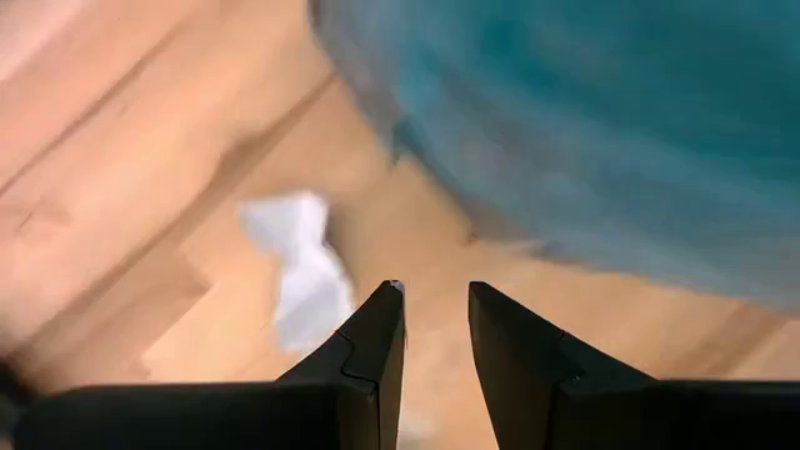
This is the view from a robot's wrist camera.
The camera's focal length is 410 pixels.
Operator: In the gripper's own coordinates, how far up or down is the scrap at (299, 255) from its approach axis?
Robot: down by 5.0 centimeters
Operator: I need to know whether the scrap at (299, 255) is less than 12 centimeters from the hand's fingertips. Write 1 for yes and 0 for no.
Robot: 0
